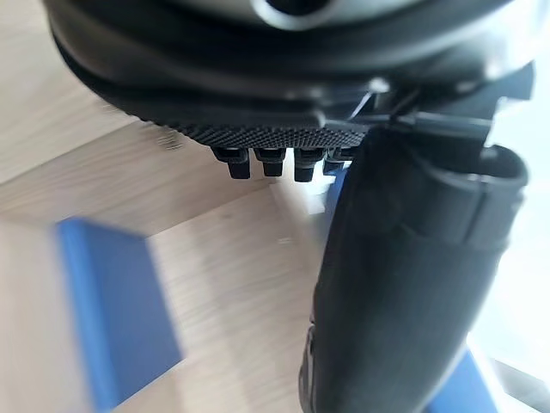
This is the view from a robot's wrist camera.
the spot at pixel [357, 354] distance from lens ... 6 cm
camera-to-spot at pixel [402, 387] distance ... 6 cm
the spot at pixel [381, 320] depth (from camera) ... 6 cm
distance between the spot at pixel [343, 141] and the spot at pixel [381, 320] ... 5 cm
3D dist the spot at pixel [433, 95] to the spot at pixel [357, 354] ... 6 cm
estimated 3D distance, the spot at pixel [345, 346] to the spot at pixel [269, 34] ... 7 cm
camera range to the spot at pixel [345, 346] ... 6 cm
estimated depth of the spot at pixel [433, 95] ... 5 cm
